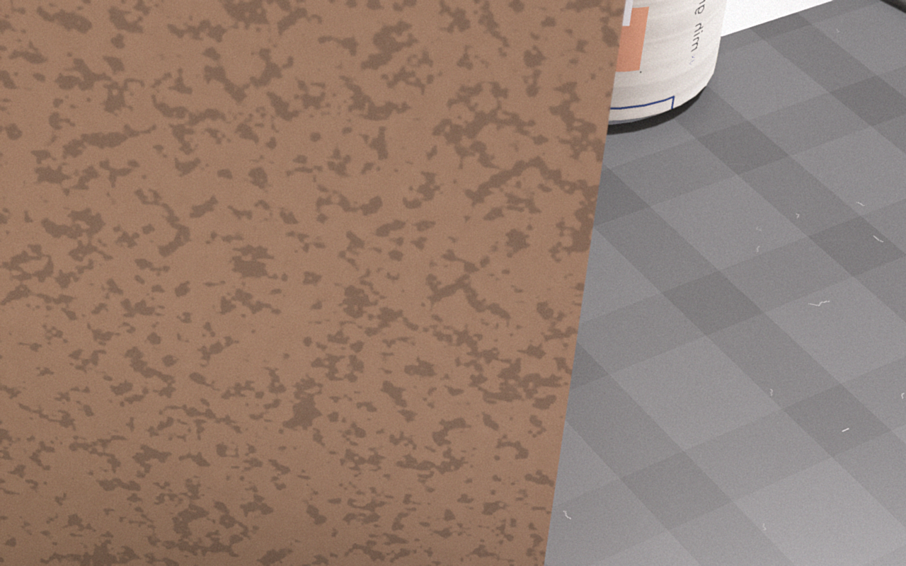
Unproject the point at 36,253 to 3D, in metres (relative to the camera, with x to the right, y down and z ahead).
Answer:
(-0.077, -0.005, 0.404)

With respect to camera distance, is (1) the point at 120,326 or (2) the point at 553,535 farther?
(2) the point at 553,535

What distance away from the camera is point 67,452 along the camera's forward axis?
438 mm

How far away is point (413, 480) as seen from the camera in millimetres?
436

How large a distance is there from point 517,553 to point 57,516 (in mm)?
95

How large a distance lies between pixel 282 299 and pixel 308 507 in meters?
0.056

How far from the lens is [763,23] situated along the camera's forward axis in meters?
0.754

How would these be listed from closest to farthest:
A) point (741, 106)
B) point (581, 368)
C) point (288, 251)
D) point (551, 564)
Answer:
point (288, 251)
point (551, 564)
point (581, 368)
point (741, 106)

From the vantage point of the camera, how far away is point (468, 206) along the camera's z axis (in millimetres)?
390

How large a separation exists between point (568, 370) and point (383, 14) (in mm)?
85

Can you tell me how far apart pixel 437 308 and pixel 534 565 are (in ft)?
0.235

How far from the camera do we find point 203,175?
39.0 centimetres

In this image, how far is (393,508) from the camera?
44.1cm

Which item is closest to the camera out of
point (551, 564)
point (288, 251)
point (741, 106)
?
point (288, 251)

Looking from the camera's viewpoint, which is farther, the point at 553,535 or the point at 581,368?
the point at 581,368

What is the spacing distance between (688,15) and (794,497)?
0.172 meters

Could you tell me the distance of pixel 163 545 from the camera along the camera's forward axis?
1.487ft

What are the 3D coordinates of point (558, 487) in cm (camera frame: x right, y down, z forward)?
(2.8, 5.4, 57.6)

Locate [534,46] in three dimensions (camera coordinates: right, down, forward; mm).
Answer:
(14, -40, 367)

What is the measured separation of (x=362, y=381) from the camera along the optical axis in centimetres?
41.9

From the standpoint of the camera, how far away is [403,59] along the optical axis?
1.216 feet

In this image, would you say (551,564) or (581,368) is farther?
(581,368)

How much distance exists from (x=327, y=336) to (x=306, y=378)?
0.040 feet
